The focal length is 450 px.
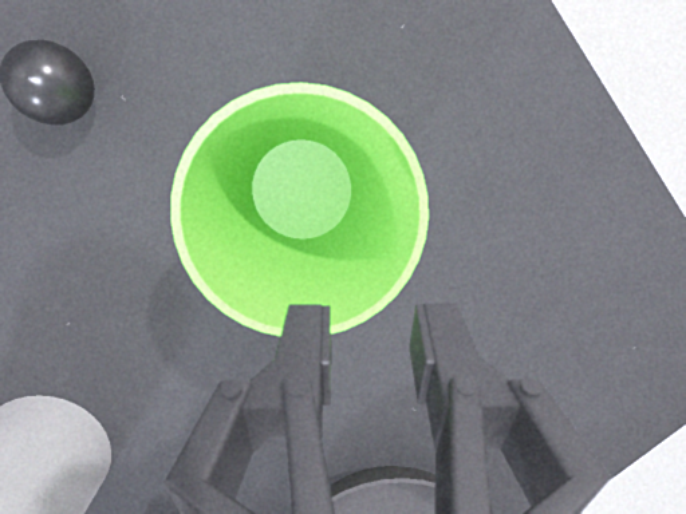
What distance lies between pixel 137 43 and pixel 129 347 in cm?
17.8

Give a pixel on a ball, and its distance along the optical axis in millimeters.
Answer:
(47, 82), 209 millimeters

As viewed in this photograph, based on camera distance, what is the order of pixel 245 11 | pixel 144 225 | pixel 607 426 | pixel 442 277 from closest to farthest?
pixel 245 11 → pixel 144 225 → pixel 442 277 → pixel 607 426

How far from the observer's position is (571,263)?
11.65 inches

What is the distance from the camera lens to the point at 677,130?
3.451 feet

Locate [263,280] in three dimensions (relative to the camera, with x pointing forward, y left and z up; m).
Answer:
(0.202, 0.036, -0.010)

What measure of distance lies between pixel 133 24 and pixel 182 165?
140 millimetres

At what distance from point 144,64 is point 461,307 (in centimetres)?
23.7

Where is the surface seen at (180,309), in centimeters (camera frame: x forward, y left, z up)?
(28.0, 10.1, -3.3)

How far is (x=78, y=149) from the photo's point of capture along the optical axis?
0.253m

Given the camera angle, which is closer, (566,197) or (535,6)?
(535,6)

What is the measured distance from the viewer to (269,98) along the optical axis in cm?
15.3

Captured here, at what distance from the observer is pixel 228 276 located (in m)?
0.183

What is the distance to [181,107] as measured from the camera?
0.252 metres

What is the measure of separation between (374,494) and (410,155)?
0.260 m

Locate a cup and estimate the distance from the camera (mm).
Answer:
(299, 206), 267 mm

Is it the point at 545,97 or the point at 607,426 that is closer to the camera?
the point at 545,97

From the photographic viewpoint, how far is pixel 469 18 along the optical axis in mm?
255

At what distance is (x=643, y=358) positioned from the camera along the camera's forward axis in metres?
0.318
